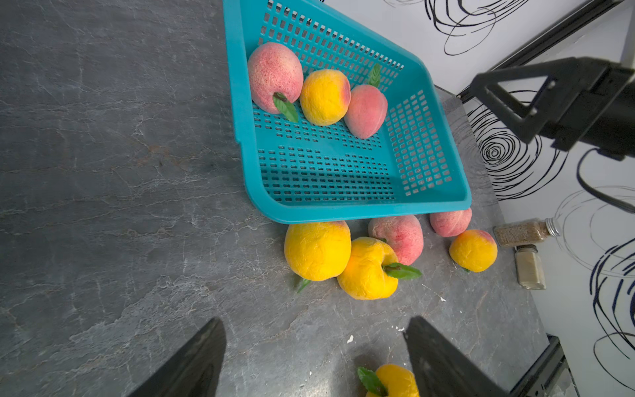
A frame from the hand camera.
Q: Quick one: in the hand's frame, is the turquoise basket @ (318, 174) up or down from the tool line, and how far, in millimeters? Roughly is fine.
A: 29 millimeters down
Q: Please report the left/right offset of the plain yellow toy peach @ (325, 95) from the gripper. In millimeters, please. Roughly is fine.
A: 13 millimeters to the right
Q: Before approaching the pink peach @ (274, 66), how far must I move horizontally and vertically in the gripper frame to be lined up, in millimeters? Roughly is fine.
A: 47 millimeters to the left; 102 millimeters up
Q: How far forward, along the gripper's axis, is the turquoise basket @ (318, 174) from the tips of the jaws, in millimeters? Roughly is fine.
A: 252 millimeters
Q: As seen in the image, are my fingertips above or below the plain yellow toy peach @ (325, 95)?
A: below
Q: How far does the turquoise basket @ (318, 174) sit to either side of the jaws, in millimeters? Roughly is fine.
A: 5 millimeters to the right
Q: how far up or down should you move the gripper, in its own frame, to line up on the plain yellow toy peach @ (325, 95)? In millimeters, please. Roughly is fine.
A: 72 millimeters up
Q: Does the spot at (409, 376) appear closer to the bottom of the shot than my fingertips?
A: yes
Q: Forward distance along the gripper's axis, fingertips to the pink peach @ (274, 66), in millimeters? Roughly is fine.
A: 231 millimeters
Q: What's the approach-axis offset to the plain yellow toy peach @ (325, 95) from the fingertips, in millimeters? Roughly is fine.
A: 260 millimeters
